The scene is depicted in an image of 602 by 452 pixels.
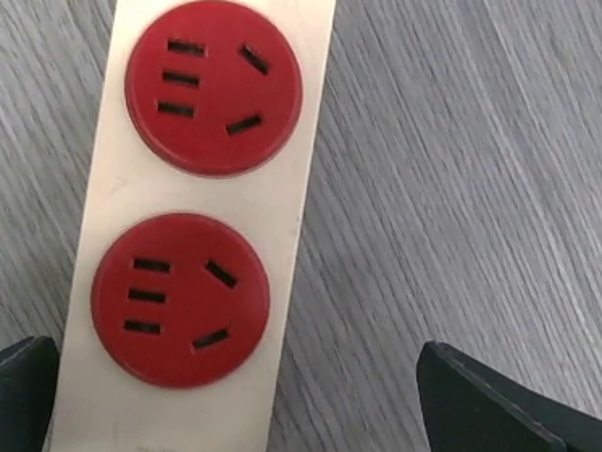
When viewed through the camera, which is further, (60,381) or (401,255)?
(401,255)

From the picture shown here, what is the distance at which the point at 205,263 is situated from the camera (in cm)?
12.7

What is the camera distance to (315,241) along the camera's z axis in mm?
166

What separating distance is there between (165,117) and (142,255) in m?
0.028

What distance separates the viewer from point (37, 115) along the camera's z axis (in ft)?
0.498

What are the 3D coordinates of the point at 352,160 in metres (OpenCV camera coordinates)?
(0.013, -0.017, 0.169)

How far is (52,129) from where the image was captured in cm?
15.2

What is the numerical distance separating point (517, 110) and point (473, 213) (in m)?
0.031

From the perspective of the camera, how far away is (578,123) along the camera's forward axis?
18.5 cm

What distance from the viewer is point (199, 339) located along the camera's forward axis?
12.7cm

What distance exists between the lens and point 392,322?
0.556 feet

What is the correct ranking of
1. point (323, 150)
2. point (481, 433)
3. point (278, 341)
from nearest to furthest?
point (481, 433) → point (278, 341) → point (323, 150)

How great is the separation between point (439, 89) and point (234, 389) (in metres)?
0.098

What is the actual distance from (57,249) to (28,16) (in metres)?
0.057

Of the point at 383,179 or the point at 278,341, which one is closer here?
the point at 278,341

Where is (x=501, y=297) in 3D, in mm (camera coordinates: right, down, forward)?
(54, 20, 177)

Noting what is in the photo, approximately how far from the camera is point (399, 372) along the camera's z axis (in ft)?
0.555

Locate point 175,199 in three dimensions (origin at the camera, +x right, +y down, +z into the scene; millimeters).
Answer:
(-26, -5, 128)

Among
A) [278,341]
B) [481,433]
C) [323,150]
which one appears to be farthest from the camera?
[323,150]

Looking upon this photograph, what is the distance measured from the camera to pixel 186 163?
0.417 ft

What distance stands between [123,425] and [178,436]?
0.012 meters

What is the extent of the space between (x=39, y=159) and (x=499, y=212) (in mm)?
121
